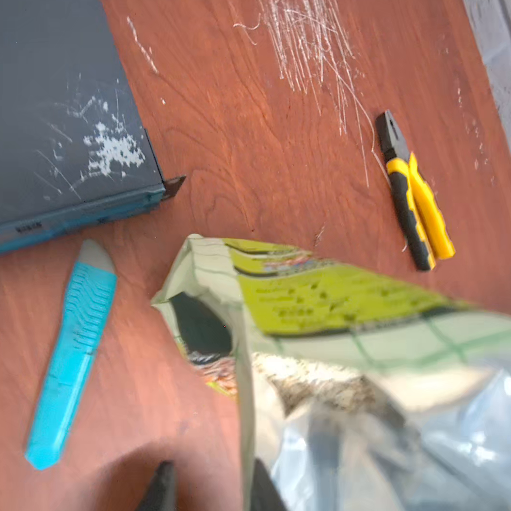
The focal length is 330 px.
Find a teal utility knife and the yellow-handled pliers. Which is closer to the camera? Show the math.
Teal utility knife: at (92, 285), depth ≈ 24.8 cm
Yellow-handled pliers: at (422, 221), depth ≈ 38.5 cm
Compare the depths: 24.8 < 38.5
Closer: teal utility knife
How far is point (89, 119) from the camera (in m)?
0.23
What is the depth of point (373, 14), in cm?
40.4
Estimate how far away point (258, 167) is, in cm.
32.5
